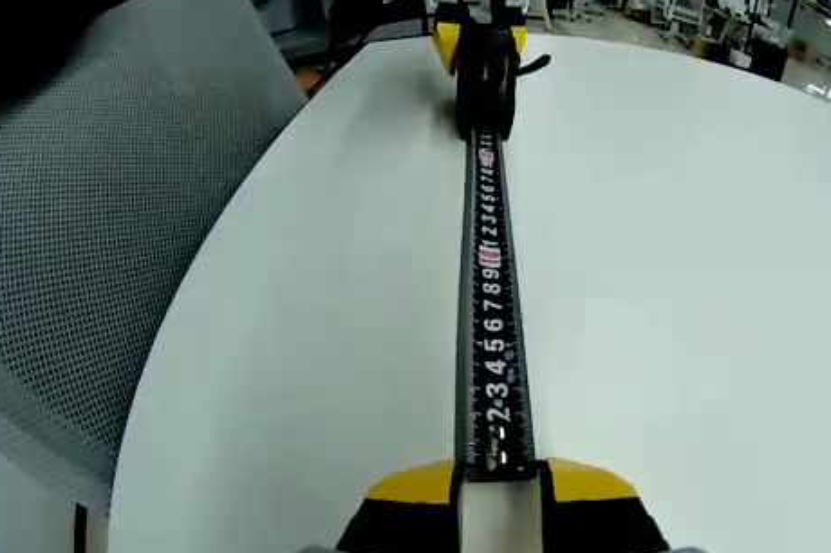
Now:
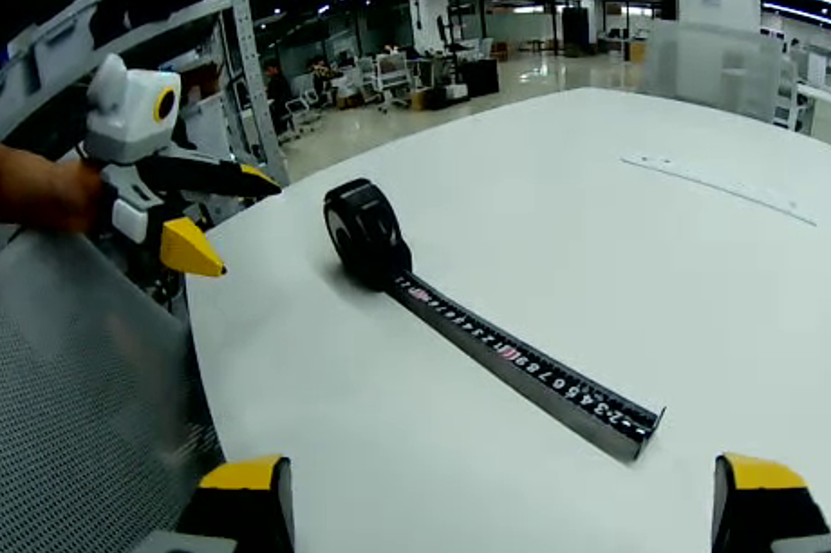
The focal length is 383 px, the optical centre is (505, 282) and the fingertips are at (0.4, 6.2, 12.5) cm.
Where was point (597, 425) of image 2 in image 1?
[473, 403]
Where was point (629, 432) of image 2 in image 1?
[489, 439]
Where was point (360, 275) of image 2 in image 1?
[461, 118]
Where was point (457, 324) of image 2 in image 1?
[483, 201]
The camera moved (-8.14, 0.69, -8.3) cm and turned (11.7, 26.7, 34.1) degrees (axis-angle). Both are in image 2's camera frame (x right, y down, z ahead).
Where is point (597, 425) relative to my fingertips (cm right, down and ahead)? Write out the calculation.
Same point in image 1: (473, 403)
Lens distortion: small
Corrected for the turn = (473, 403) rotated by (-11.7, -26.7, -34.1) degrees = (393, 568)
Shift in x = 393 - 597 = -204 px
Pixels from centre = 393 - 505 = -112 px
Depth = (focal length × move right - pixels from centre × move ahead) / shift = (383 × (-8.14) - (-112) × (-8.3)) / (-204) = (-3117.62 - 929.6) / (-204) = -4047.22 / (-204) = 19.8 cm
Right of the camera ≈ 5.1 cm
Down from the camera ≈ 8.0 cm
From the fingertips = (right, down, depth) - fingertips = (5.1, 8.0, 19.8) - (0.4, 6.2, 12.5) = (4.7, 1.8, 7.3) cm
Is that point where the fingertips would close? no
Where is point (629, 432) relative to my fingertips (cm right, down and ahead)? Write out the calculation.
Same point in image 1: (489, 439)
Lens distortion: significant, but it mostly cancels in the depth
Corrected for the turn = (489, 439) rotated by (-11.7, -26.7, -34.1) degrees = (434, 589)
Shift in x = 434 - 629 = -195 px
Pixels from centre = 434 - 505 = -71 px
Depth = (focal length × move right - pixels from centre × move ahead) / shift = (383 × (-8.14) - (-71) × (-8.3)) / (-195) = (-3117.62 - 589.3) / (-195) = -3706.92 / (-195) = 19.0 cm
Right of the camera ≈ 6.8 cm
Down from the camera ≈ 8.2 cm
From the fingertips = (right, down, depth) - fingertips = (6.8, 8.2, 19.0) - (0.4, 6.2, 12.5) = (6.4, 2.0, 6.5) cm
Is that point where the fingertips would close? no
